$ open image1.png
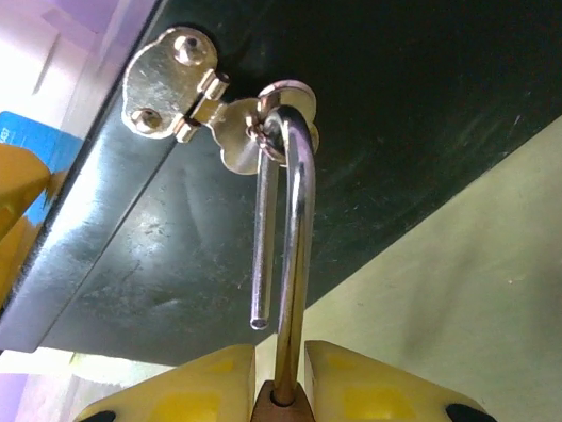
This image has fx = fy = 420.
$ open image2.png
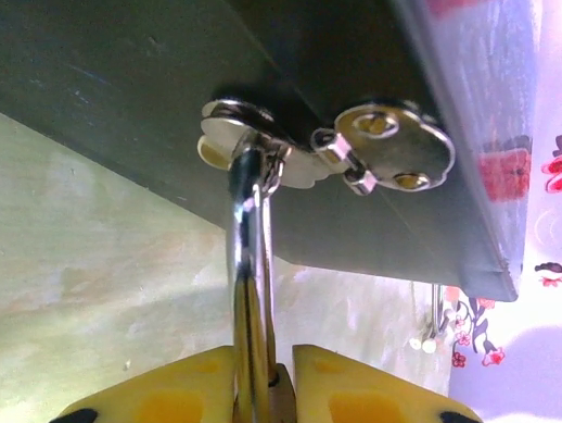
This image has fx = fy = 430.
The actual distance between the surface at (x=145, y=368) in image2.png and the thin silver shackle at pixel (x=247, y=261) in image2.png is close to 86 mm.
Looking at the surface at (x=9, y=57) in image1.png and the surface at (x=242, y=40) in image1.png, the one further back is the surface at (x=9, y=57) in image1.png.
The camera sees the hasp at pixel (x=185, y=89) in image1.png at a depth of 73 mm.
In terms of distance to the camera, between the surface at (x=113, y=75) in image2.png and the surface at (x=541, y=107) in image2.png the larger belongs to the surface at (x=541, y=107) in image2.png.
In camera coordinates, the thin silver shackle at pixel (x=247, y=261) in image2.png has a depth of 64 mm.
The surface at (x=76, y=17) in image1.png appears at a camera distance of 462 mm.
